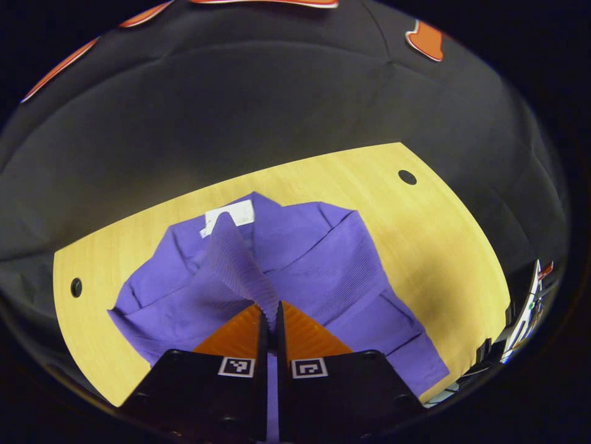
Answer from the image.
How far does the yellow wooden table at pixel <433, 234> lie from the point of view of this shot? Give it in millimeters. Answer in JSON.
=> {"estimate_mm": 369}
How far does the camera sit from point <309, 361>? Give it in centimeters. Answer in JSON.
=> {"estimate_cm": 6.4}
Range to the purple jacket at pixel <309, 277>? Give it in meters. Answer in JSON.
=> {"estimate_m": 0.305}
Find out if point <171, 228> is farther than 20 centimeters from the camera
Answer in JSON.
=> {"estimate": true}
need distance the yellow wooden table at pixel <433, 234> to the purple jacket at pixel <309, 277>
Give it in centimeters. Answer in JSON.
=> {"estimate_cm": 30.7}
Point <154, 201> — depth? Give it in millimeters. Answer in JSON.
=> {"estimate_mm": 344}
